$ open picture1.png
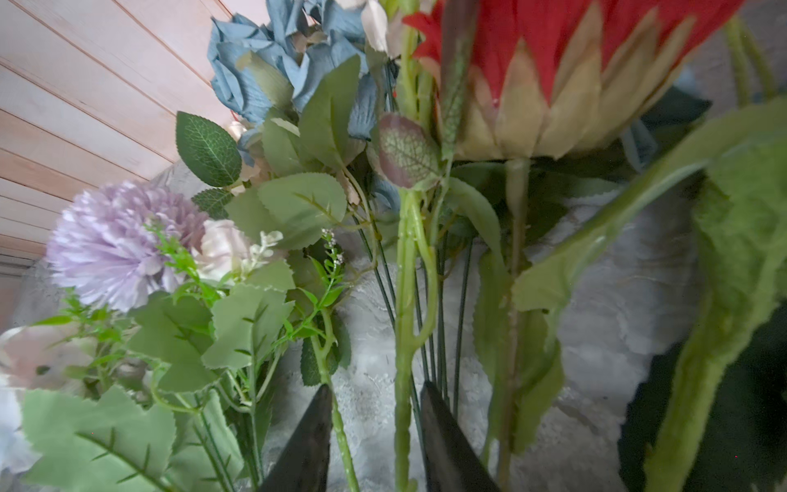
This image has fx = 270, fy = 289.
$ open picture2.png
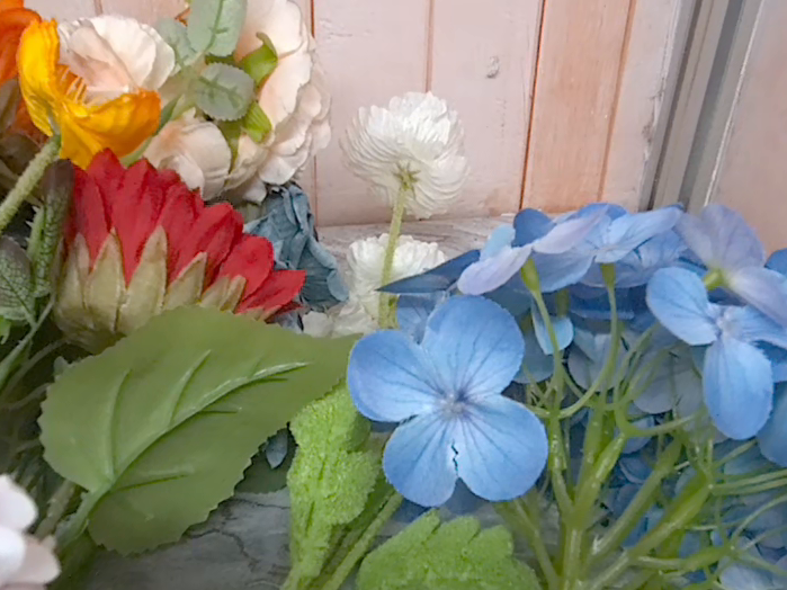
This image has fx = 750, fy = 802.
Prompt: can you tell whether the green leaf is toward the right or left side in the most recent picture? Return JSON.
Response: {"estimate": "left"}

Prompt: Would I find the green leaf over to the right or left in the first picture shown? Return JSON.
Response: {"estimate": "left"}

